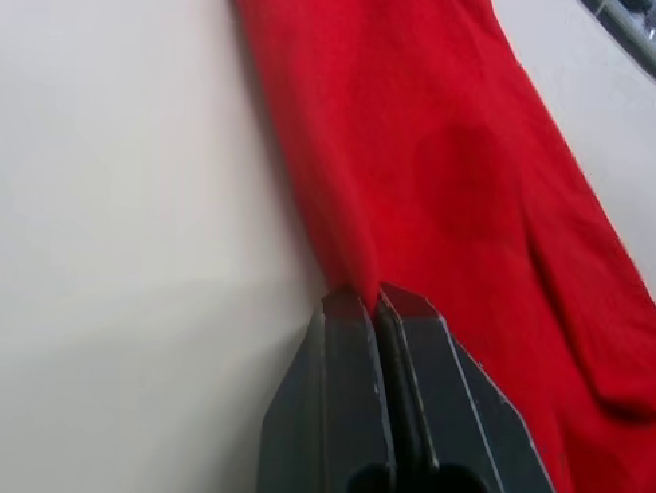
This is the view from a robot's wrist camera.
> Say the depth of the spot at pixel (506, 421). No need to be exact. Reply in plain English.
The spot at pixel (506, 421) appears at a camera distance of 6 cm.
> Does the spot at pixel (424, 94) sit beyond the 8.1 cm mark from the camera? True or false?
true
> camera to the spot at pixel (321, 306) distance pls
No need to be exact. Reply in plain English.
The z-distance from the camera to the spot at pixel (321, 306) is 8 cm.
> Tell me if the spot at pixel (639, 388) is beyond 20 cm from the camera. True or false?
false
